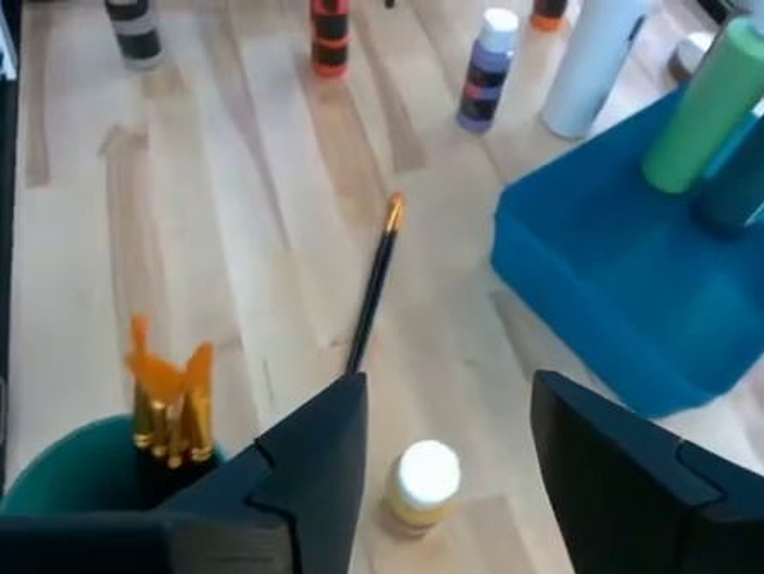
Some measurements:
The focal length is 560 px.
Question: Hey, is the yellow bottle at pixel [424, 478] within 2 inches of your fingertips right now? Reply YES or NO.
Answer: NO

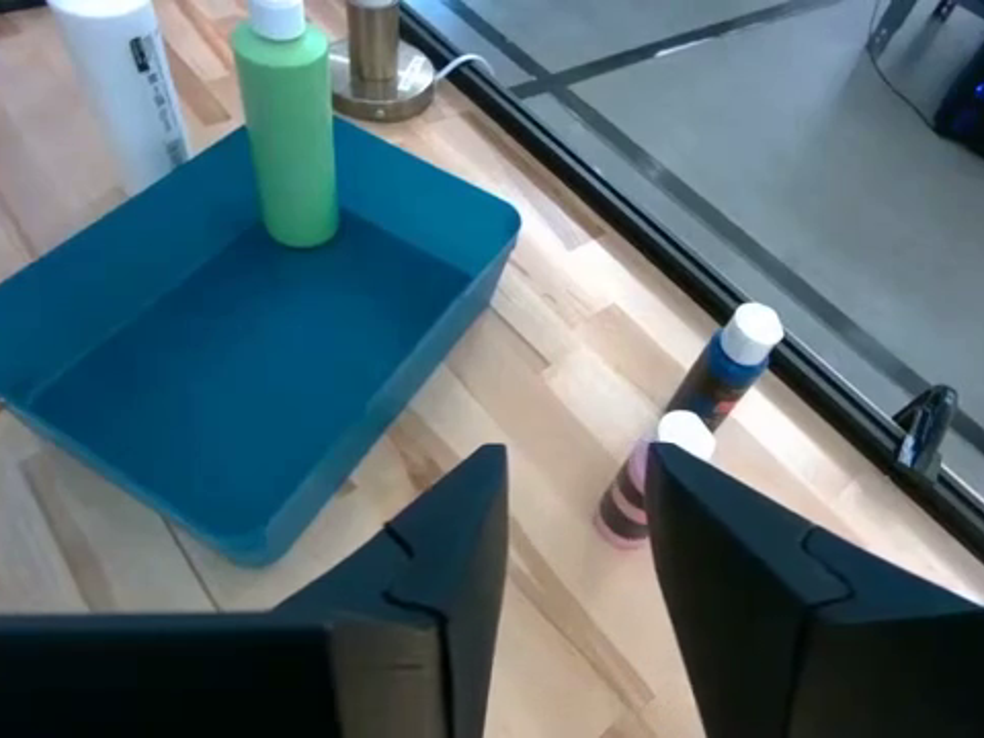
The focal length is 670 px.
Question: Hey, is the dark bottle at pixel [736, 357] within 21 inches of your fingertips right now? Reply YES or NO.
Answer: YES

